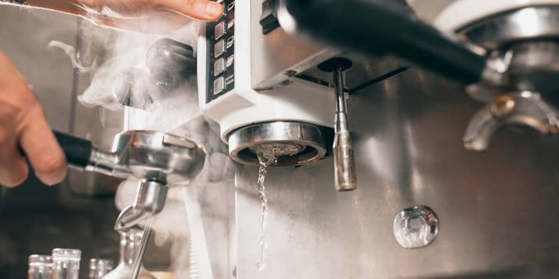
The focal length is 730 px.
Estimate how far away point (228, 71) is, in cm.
63.9
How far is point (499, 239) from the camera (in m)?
0.534
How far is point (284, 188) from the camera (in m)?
0.724
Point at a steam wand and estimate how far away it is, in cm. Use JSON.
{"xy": [341, 129], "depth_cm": 56.0}
